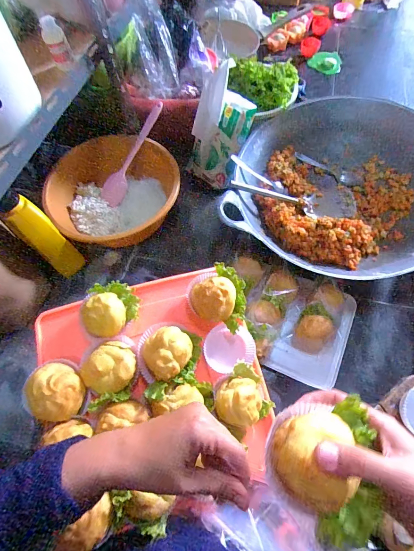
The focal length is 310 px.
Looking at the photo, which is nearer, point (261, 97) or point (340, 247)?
point (340, 247)

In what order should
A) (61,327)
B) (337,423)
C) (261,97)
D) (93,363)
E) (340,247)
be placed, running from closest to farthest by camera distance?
(337,423) → (93,363) → (61,327) → (340,247) → (261,97)

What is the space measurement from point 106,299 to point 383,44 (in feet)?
3.820

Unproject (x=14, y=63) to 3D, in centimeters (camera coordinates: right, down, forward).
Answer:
(-28.6, -31.6, 45.9)

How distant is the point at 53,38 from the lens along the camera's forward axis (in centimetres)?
51.6

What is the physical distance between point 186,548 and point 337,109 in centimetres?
84.5

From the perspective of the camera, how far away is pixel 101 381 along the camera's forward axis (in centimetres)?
38.3

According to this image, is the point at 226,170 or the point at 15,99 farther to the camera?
the point at 226,170

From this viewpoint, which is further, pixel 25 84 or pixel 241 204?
pixel 241 204

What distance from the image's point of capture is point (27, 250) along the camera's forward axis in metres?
0.621

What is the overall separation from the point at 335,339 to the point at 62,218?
631 millimetres

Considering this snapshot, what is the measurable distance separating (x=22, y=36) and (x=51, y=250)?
438mm

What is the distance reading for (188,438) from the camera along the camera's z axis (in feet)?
0.827

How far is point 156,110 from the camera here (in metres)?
0.692

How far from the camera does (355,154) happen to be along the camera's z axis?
2.330 ft

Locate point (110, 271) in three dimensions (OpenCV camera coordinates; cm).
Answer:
(-21.5, -0.8, 68.9)

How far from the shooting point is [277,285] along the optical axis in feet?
1.931

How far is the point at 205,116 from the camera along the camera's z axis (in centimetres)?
60.6

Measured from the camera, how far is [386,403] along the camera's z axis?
38.7 cm

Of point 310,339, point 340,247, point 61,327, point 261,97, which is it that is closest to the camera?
point 61,327

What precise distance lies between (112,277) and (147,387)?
35.1 centimetres

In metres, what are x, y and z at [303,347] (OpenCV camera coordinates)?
(0.171, 0.129, 0.548)

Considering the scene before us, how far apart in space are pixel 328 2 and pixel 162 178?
3.362 feet
